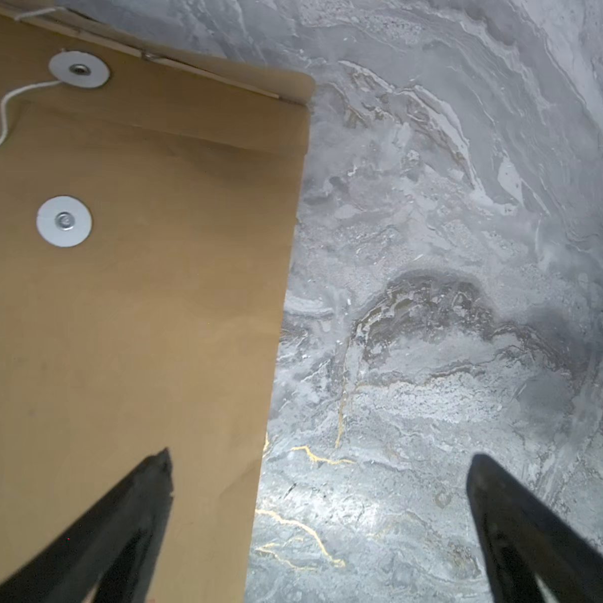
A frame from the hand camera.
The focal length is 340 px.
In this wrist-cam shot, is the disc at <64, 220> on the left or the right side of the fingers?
Left.

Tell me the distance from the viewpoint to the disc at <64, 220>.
177 millimeters.

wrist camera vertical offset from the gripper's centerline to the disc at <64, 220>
36 millimeters up.

